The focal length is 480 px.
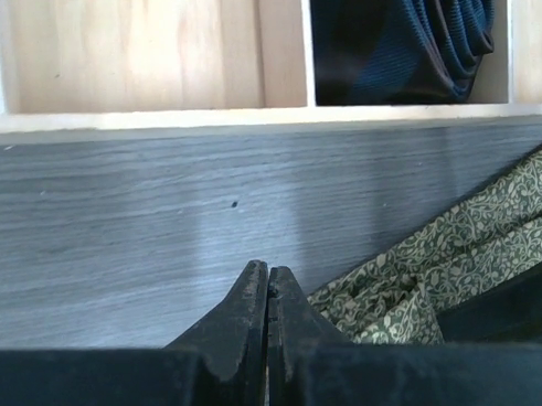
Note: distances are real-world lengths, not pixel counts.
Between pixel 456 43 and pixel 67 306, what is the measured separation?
0.20m

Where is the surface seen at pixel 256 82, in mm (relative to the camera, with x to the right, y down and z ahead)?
(-7, -57, 226)

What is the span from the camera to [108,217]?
207mm

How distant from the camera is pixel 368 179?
0.841ft

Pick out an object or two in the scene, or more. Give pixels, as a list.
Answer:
- tie [479, 231]

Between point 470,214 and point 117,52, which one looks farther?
point 470,214

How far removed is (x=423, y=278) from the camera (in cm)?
25.5

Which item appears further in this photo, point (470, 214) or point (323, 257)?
point (470, 214)

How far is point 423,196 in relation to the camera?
27.1cm

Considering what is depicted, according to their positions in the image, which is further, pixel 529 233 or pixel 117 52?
pixel 529 233

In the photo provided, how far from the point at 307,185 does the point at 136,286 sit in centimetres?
9.6

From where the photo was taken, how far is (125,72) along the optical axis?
0.670 ft

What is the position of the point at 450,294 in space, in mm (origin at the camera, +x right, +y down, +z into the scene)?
(100, 51, 263)

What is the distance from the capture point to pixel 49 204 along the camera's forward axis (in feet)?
0.65

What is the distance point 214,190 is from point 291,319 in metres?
0.14

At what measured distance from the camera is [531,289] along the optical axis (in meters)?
0.23

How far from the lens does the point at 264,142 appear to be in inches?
9.16

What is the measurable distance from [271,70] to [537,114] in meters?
0.13
